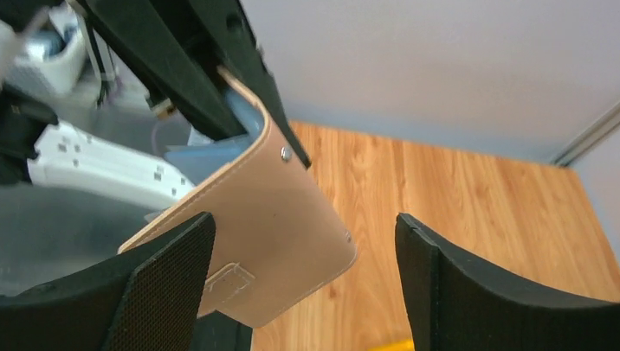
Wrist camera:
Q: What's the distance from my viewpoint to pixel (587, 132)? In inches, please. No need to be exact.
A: About 31 inches.
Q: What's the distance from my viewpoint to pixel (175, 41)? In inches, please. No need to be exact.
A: About 7 inches.
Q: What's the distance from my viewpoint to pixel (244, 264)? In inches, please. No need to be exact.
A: About 7 inches.
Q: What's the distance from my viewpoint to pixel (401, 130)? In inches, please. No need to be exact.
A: About 32 inches.
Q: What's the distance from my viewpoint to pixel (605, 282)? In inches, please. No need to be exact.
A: About 27 inches.
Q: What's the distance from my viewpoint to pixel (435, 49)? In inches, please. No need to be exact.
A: About 26 inches.
